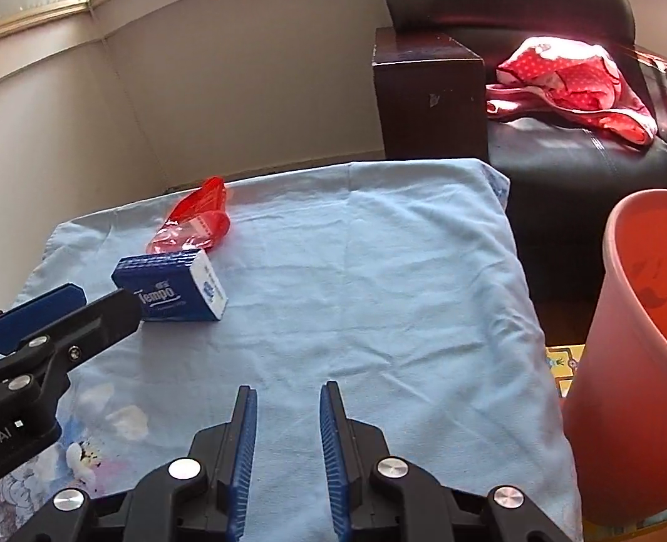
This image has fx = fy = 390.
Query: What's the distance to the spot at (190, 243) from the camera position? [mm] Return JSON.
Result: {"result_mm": 335}
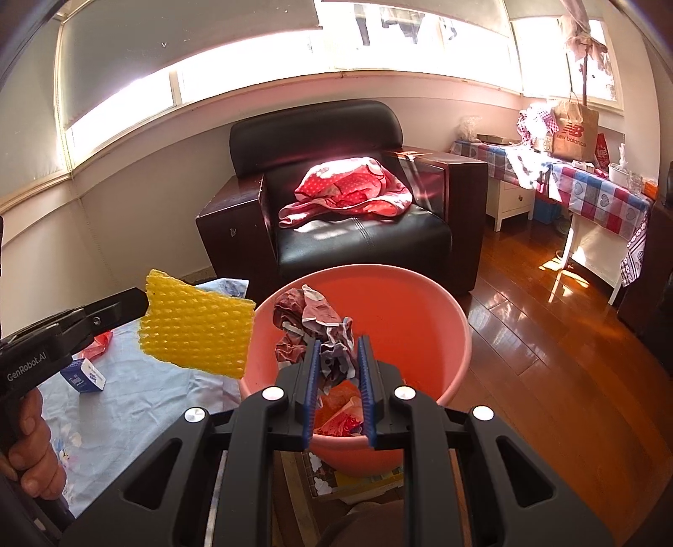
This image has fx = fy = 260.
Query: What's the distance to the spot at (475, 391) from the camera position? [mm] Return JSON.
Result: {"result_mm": 636}
